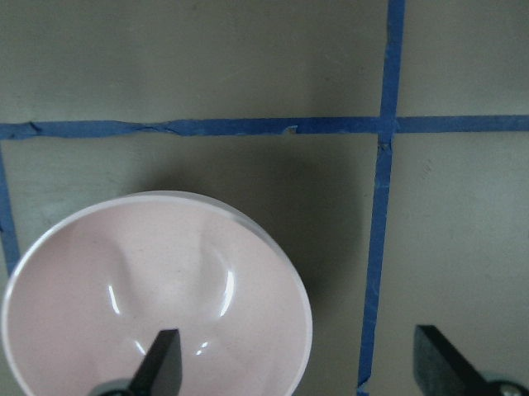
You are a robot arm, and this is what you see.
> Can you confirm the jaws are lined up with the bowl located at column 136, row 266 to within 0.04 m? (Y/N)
N
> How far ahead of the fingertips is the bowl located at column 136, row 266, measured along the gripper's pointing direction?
approximately 3.6 in
